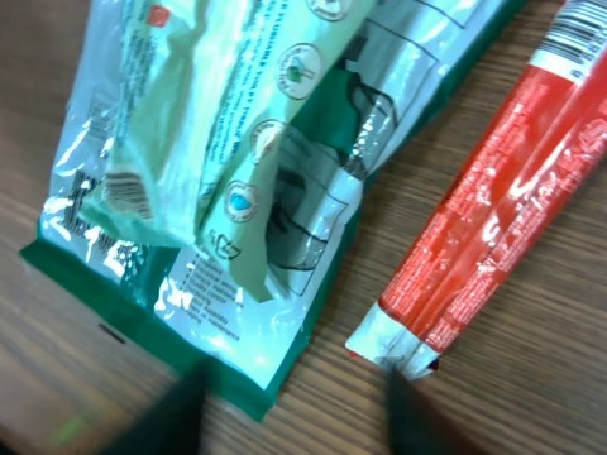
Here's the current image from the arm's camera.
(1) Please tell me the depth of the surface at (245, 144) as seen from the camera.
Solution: Somewhere near 10.5 centimetres.
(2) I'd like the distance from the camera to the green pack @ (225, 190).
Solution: 11.2 centimetres or so.
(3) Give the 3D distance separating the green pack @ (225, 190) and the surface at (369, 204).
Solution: 5.4 centimetres or so.
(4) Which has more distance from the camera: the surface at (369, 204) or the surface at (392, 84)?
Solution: The surface at (369, 204), it's more distant.
